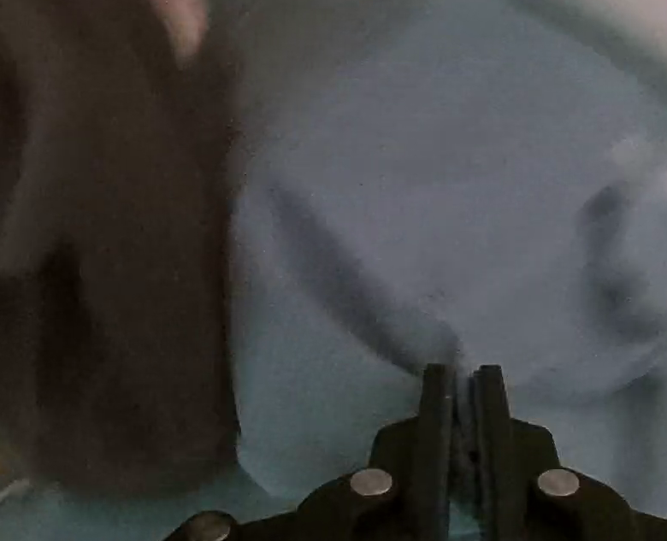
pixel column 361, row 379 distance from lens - 5.7 inches
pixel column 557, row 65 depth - 14.4 inches
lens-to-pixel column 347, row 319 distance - 6.2 inches
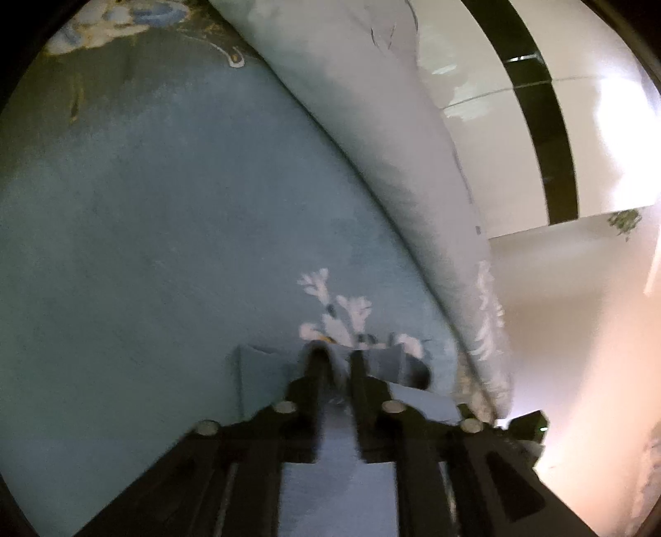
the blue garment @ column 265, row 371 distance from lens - 5.3 inches
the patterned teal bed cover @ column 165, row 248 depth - 4.0 inches
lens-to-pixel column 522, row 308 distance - 85.7 inches
